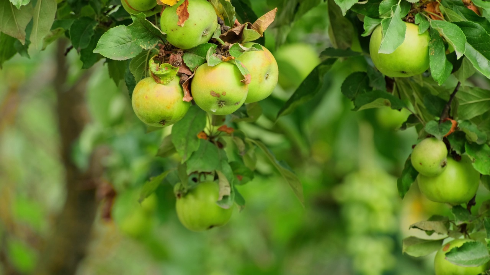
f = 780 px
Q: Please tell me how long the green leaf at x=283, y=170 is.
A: 9.5 cm
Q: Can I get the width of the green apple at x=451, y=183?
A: 6.3 cm
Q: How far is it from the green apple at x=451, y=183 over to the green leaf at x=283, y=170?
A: 18.4 cm
